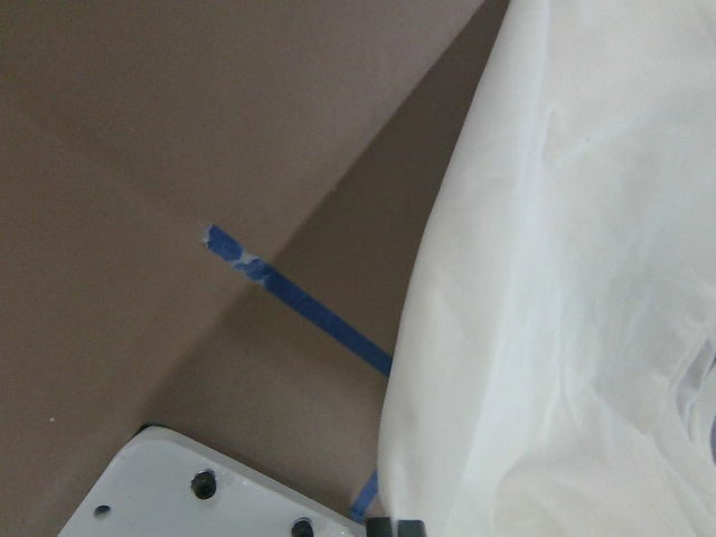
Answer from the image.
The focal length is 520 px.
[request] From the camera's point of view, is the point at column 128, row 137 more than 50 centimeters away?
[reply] Nope
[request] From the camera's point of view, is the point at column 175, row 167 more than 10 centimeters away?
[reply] Yep
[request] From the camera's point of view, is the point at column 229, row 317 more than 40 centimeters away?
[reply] Nope
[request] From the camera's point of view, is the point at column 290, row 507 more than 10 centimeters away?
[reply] Yep
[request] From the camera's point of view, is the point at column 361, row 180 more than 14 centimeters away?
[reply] Yep
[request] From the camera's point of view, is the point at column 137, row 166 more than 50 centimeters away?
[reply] Nope
